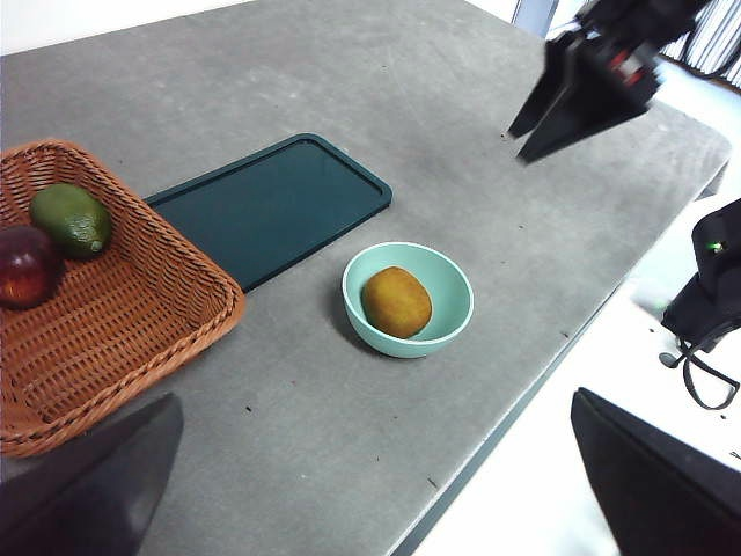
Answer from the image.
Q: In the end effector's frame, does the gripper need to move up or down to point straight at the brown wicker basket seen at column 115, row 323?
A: down
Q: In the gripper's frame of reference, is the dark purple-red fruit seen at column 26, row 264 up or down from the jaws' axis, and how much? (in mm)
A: down by 64 millimetres
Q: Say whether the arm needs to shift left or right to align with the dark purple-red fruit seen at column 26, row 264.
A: left
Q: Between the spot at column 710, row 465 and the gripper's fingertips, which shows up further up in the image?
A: the gripper's fingertips
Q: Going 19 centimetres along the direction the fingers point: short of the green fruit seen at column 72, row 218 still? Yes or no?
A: yes
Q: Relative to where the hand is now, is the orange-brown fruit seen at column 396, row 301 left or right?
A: right
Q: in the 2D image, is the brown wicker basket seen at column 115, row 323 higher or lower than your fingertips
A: higher
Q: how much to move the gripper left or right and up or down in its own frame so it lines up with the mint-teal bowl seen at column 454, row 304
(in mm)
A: right by 70 millimetres; down by 126 millimetres
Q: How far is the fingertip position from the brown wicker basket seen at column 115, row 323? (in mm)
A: approximately 399 millimetres
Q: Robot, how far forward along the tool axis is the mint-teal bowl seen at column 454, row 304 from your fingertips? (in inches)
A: approximately 13.9 inches
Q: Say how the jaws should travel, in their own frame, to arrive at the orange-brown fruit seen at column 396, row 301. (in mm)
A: right by 14 millimetres; down by 115 millimetres; forward by 333 millimetres
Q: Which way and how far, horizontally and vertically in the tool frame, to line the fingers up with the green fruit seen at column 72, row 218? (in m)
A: left by 0.265 metres; down by 0.039 metres
